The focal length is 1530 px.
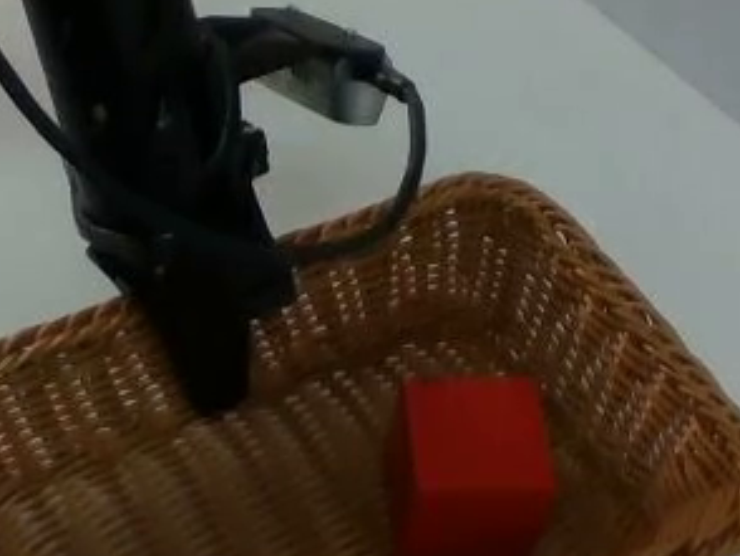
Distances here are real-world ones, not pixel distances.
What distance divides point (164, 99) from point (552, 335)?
0.228 m

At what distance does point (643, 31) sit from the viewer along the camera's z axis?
0.857 metres

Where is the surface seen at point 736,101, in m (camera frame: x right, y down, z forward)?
(0.190, -0.091, 0.822)

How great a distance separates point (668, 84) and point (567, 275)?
0.241 metres

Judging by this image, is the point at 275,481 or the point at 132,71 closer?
the point at 132,71

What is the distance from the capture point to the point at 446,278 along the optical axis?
65.9cm

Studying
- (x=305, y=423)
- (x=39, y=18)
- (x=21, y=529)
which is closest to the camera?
(x=39, y=18)

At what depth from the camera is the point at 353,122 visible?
573 mm

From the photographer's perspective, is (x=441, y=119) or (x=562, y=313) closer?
(x=562, y=313)

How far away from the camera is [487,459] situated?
0.551 meters

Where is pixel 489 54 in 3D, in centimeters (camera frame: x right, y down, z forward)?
(6.3, -12.0, 83.4)

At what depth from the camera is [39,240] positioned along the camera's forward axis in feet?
2.255

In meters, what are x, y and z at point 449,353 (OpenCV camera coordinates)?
(0.034, 0.033, 0.665)

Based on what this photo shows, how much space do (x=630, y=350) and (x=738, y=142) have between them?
239mm

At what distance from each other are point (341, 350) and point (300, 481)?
6.4cm

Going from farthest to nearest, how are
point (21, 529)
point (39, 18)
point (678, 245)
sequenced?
point (678, 245)
point (21, 529)
point (39, 18)

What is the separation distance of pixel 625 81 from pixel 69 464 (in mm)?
396

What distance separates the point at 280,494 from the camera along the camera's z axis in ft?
1.959

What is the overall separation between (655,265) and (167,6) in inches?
13.34

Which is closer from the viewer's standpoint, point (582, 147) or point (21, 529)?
point (21, 529)

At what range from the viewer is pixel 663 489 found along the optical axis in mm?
608

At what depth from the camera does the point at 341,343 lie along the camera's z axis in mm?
639

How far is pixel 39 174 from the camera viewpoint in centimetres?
71.7
